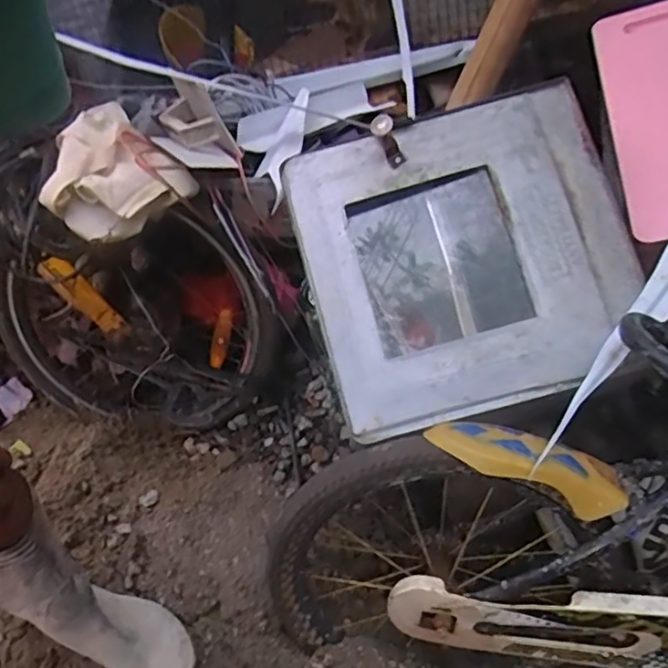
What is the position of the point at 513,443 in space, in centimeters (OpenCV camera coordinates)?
(19.0, 11.6, 66.7)

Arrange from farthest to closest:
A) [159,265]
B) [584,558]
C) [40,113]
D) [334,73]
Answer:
1. [334,73]
2. [159,265]
3. [584,558]
4. [40,113]

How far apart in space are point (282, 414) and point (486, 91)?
0.586 metres

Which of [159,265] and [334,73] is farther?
[334,73]

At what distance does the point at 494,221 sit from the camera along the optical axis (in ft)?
2.509

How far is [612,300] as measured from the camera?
732 millimetres

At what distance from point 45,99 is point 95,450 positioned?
799mm

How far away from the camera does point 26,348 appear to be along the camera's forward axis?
1.058m

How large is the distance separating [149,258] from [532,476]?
2.133 feet

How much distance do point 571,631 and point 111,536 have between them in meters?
0.667

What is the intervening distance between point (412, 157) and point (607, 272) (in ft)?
0.866

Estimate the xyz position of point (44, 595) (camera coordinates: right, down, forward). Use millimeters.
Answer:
(-344, 311, 726)

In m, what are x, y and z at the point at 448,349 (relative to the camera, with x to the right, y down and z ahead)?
(0.131, 0.019, 0.726)

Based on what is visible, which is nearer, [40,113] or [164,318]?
[40,113]

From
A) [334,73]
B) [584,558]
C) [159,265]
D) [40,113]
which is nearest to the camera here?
[40,113]

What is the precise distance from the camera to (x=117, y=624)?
2.759 ft

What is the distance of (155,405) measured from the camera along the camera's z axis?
113.2 centimetres

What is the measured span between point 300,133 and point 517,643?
2.527 ft

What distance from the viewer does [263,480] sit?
985 mm

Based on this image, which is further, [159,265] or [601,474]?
[159,265]

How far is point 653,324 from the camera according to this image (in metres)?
0.662

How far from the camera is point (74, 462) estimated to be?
0.994m

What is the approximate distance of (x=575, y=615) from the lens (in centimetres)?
68.8
